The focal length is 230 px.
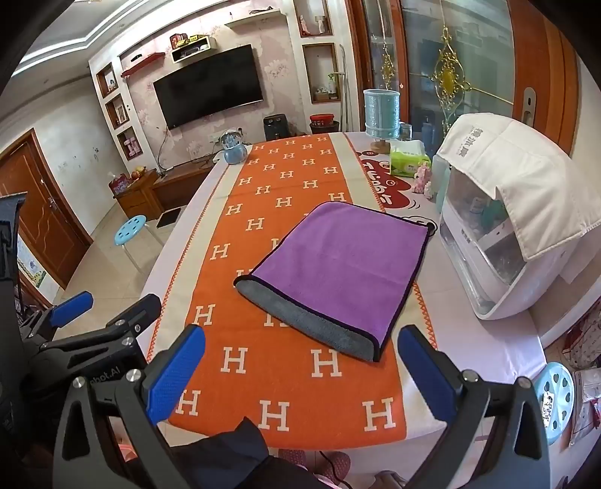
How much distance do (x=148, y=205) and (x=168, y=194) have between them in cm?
27.0

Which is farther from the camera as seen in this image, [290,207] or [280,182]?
[280,182]

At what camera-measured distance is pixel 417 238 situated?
459 millimetres

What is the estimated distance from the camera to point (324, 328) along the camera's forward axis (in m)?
0.349

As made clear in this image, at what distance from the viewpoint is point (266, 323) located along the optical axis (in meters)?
0.385

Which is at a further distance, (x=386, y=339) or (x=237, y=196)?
(x=237, y=196)

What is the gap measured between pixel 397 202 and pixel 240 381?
1.803 ft

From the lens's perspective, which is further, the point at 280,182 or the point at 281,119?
the point at 281,119

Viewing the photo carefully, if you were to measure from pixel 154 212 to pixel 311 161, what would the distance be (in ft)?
7.292

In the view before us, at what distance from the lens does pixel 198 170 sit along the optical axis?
6.606ft

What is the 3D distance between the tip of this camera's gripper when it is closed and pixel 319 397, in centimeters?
22.8

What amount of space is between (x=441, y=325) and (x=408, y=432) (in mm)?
184

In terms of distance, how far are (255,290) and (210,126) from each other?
2.355m

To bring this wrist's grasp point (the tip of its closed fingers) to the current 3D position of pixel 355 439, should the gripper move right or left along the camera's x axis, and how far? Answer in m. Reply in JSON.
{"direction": "right", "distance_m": 0.071}

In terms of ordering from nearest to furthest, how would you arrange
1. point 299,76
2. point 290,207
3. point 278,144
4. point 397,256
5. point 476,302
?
point 476,302, point 397,256, point 290,207, point 278,144, point 299,76

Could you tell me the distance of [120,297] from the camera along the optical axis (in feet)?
5.074

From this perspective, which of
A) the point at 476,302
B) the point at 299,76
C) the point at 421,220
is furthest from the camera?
the point at 299,76

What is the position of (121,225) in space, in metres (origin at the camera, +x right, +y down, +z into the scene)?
(-2.483, -0.459, 2.435)

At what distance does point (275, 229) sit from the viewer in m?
0.555

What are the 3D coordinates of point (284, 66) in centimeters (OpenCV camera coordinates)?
(-16.3, -181.5, 160.5)

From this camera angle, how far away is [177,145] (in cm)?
212.5

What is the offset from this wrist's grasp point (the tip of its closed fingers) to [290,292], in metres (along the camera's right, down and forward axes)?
(-0.021, 0.025, 0.289)

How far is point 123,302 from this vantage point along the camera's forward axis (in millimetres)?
1505

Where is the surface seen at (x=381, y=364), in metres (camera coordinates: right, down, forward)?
(0.120, 0.158, 0.305)

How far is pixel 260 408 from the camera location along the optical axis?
28.4 centimetres

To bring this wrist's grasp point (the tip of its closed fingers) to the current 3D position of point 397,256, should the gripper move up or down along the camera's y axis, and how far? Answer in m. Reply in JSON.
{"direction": "up", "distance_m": 0.041}

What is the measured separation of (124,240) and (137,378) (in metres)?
1.633
